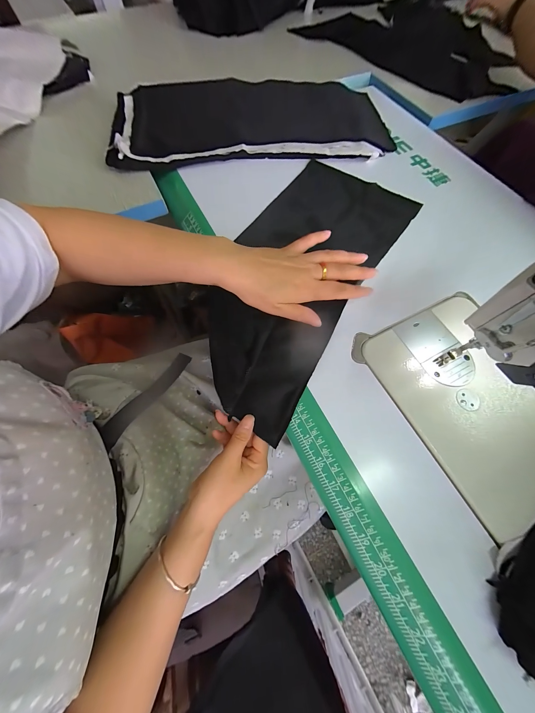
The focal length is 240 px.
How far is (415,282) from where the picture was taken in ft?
1.129

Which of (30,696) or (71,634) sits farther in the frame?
(71,634)

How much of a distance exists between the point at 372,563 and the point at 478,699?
0.103m

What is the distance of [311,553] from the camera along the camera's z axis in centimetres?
83.0

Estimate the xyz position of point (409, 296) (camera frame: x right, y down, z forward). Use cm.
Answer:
(20.4, -8.6, 34.0)

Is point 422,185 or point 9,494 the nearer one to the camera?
point 9,494

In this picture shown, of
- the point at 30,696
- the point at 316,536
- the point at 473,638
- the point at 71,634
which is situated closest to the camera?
the point at 30,696

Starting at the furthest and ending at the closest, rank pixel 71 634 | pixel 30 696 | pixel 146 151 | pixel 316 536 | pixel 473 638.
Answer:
pixel 316 536, pixel 146 151, pixel 473 638, pixel 71 634, pixel 30 696

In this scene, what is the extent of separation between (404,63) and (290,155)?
2.111 feet

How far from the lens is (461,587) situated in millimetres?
207

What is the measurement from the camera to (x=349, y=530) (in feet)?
0.763

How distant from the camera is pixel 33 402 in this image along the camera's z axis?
0.644 ft

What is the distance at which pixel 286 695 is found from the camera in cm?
36.8

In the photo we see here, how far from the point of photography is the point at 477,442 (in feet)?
0.831

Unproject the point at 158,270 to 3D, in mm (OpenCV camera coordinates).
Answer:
(-119, -95, 259)

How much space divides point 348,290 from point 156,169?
399 millimetres

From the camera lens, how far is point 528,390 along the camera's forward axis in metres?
0.267

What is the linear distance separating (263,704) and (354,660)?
62.8cm

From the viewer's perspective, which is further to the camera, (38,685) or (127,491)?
(127,491)

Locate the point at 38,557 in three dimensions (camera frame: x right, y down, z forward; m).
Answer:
(-0.141, 0.124, 0.146)

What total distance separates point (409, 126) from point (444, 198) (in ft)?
0.716

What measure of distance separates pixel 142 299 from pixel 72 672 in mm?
945

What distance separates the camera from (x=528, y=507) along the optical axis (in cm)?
22.9
